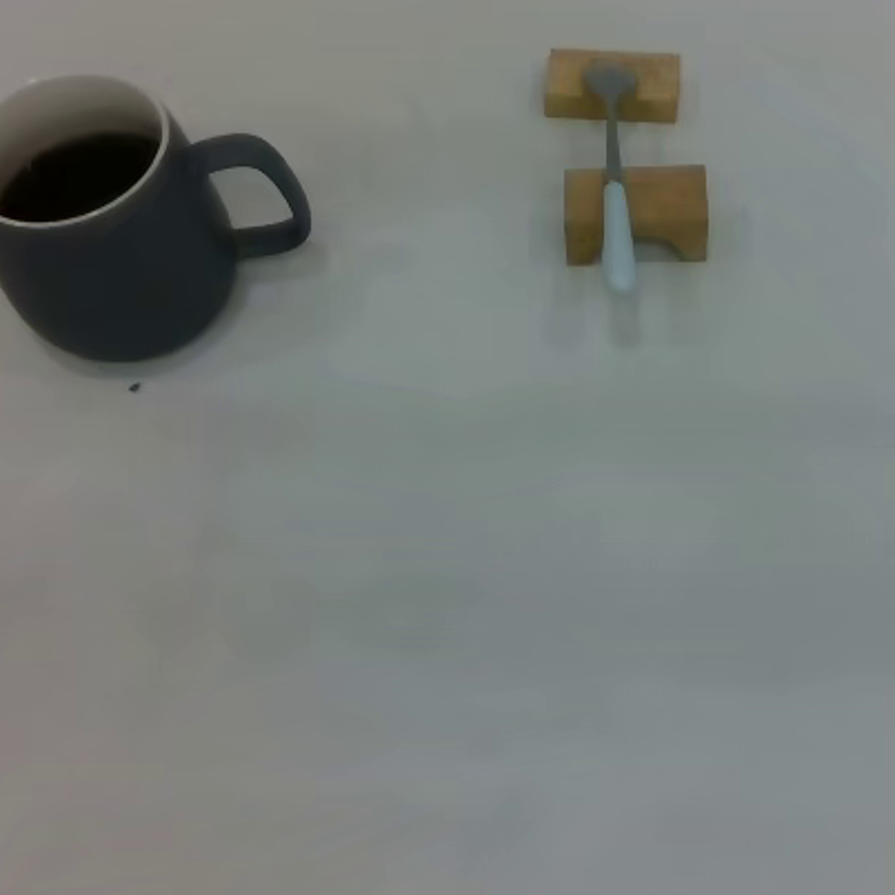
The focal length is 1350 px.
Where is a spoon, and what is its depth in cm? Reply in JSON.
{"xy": [614, 185], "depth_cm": 58.1}
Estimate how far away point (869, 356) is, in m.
0.58
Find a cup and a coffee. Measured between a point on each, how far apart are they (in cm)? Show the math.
Cup: at (101, 240), depth ≈ 51.4 cm
Coffee: at (67, 172), depth ≈ 55.4 cm
Offset across the image ≈ 4.5 cm
Depth offset = 55.4 - 51.4 = 4.0 cm
Distance = √(offset across the image² + depth offset²) = √(4.5² + 4.0²) = 6.0 cm
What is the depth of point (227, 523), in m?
0.54
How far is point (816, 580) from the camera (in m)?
0.53
